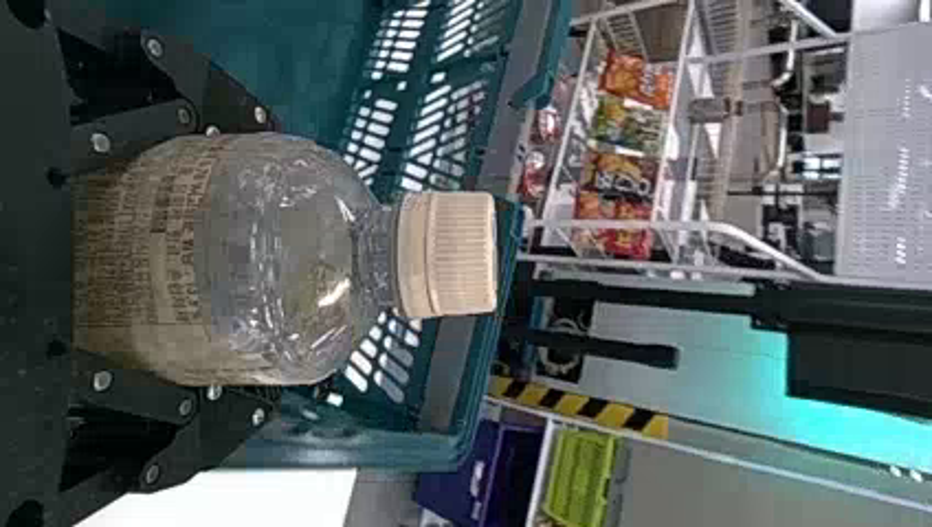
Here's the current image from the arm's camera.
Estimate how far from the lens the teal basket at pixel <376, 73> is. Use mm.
Approximately 489mm.
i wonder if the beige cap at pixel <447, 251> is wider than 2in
no
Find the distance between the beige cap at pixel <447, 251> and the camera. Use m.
Looks like 0.124m.
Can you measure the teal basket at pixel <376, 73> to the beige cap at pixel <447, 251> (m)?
Roughly 0.422m in a straight line.
